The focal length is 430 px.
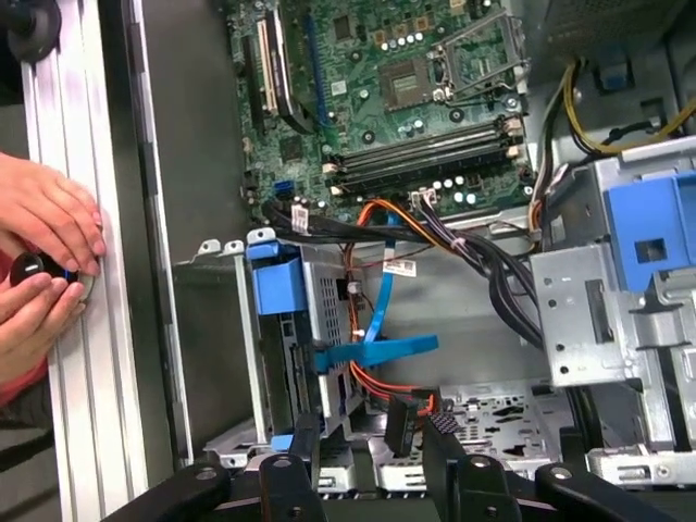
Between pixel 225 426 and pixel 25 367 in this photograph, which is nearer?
pixel 225 426

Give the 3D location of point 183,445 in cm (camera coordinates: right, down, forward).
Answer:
(-9.1, 10.1, 24.0)

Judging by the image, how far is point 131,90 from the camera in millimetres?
253

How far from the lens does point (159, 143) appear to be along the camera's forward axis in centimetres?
26.0

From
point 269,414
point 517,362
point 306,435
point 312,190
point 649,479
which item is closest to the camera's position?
point 306,435

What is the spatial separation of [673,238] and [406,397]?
0.131 meters

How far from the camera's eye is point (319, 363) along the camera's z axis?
0.247 metres

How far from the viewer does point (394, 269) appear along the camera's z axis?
1.036 ft

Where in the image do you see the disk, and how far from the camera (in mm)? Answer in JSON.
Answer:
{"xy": [296, 364], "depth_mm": 239}

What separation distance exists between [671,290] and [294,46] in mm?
300

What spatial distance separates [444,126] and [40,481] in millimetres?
1491

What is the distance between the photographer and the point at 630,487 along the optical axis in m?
0.179

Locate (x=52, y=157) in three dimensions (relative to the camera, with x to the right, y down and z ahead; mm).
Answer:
(-344, -128, 502)

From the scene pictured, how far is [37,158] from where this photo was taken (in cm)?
50.8

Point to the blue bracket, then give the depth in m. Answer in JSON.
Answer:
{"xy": [277, 285], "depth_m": 0.240}

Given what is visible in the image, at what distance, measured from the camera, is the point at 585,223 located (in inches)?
8.84

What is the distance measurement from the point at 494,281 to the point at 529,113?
0.170 metres

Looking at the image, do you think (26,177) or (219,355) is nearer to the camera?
(219,355)

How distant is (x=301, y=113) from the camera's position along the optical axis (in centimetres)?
34.4
